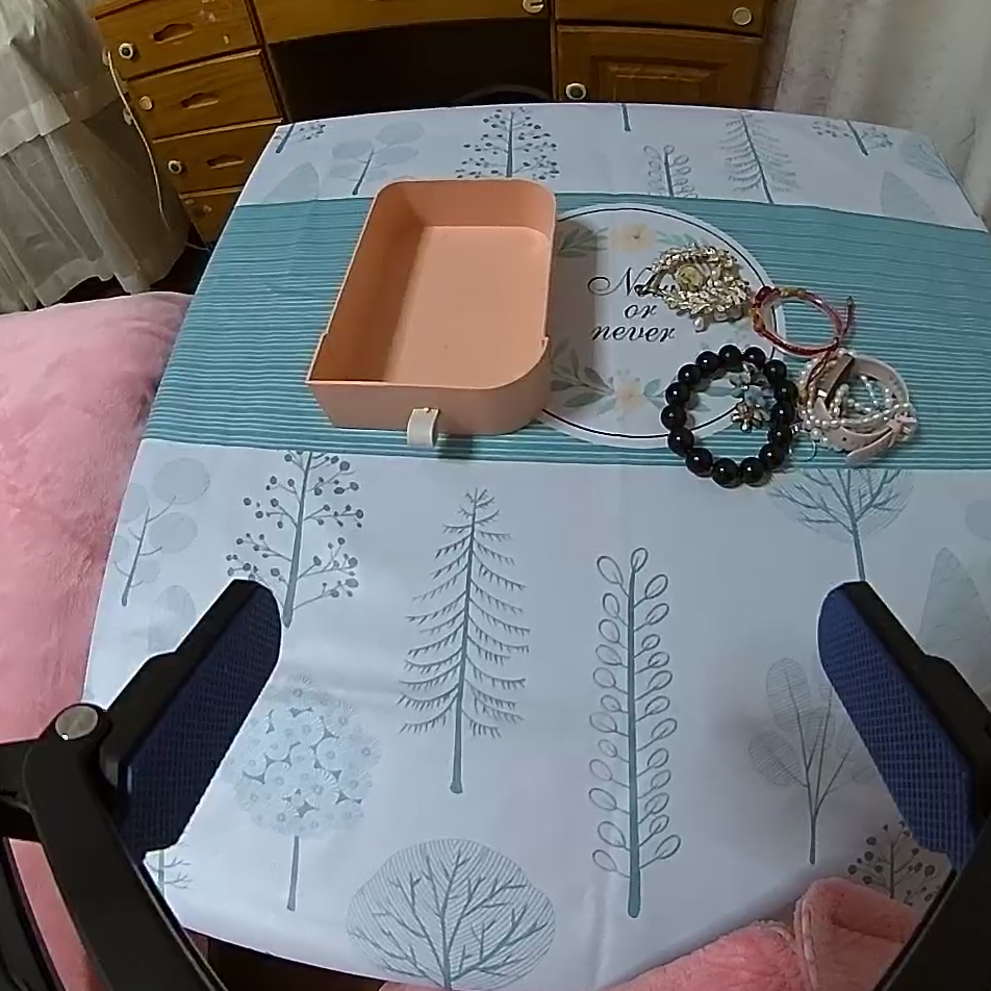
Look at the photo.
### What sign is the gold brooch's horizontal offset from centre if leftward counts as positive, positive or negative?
negative

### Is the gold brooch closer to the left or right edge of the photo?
right

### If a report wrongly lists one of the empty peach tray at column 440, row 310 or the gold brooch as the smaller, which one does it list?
the empty peach tray

